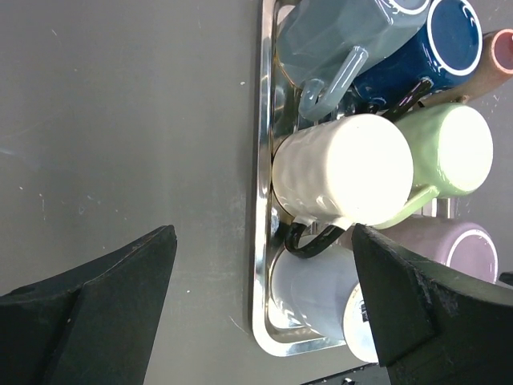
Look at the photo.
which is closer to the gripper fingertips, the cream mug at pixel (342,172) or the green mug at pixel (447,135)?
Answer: the cream mug
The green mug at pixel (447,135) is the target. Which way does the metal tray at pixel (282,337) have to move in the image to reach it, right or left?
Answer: right
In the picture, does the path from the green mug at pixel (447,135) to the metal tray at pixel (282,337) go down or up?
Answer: down
